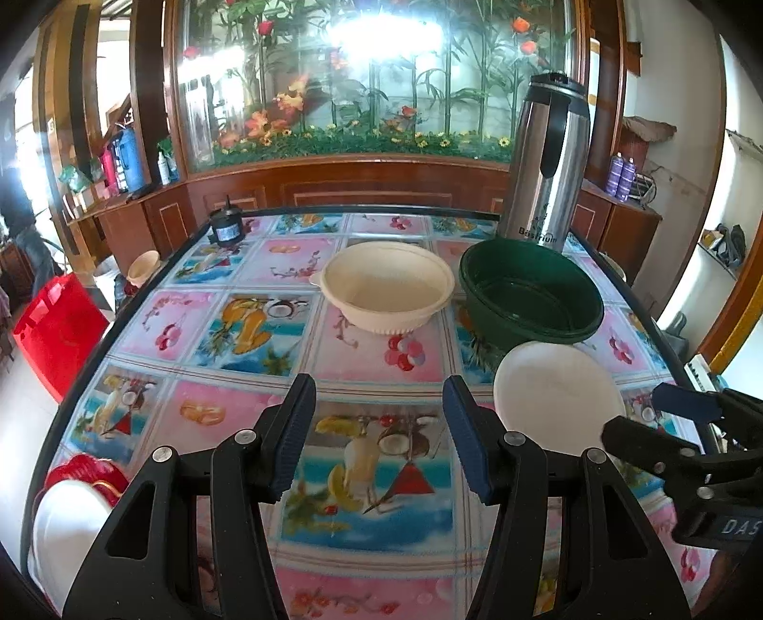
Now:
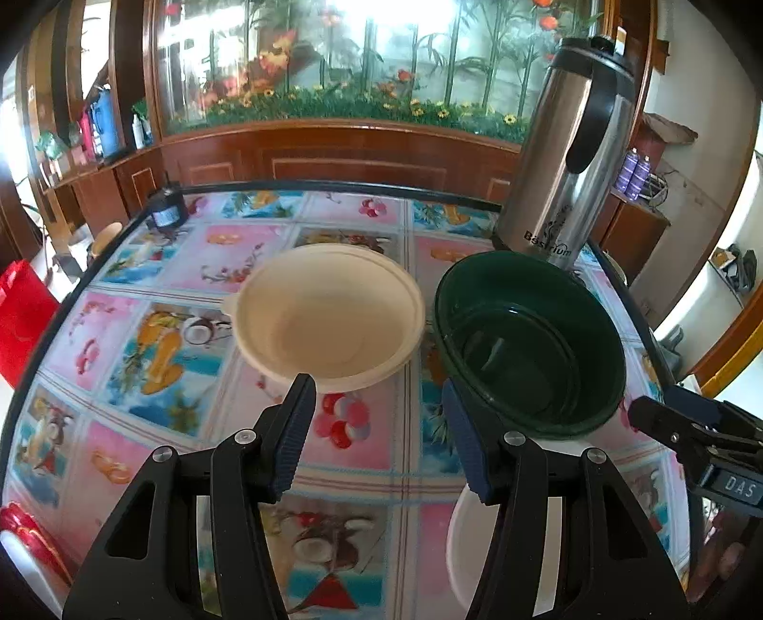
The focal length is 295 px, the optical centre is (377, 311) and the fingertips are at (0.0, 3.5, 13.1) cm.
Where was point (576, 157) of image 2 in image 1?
[546, 167]
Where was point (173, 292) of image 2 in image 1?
[250, 285]
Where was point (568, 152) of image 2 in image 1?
[541, 164]
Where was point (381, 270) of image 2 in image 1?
[419, 257]
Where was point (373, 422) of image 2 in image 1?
[426, 353]
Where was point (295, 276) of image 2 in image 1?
[359, 262]
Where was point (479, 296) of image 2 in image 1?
[489, 272]
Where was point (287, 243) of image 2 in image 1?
[339, 249]
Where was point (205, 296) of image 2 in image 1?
[280, 286]
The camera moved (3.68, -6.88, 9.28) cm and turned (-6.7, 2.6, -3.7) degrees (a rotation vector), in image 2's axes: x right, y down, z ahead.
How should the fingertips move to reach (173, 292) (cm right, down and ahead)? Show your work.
In image 1: (250, 285)
Lens distortion: too large to triangulate
Depth ≈ 26.6 cm
Right of the camera ≈ -22.4 cm
Down from the camera ≈ -2.1 cm
From the fingertips = (right, down, depth) - fingertips = (-22.4, -2.1, 26.6) - (0.0, 3.5, 13.1) = (-22.4, -5.6, 13.5) cm
Between the fingers? no
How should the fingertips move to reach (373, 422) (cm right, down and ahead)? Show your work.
In image 1: (426, 353)
Lens distortion: small
Corrected for the turn = (426, 353) rotated by (6.7, -2.6, 3.7) degrees = (410, 321)
Disparity in y = 321 - 422 = -101 px
Pixels from centre = 321 - 311 = 10 px
Depth = (focal length × move down - pixels from centre × move ahead) / disparity = (295 × (-6.88) - 10 × 9.28) / (-101) = (-2029.6 - 92.8) / (-101) = -2122.4 / (-101) = 21.0 cm
Right of the camera ≈ -0.4 cm
Down from the camera ≈ 8.3 cm
From the fingertips = (right, down, depth) - fingertips = (-0.4, 8.3, 21.0) - (0.0, 3.5, 13.1) = (-0.4, 4.8, 7.9) cm
Between the fingers? no
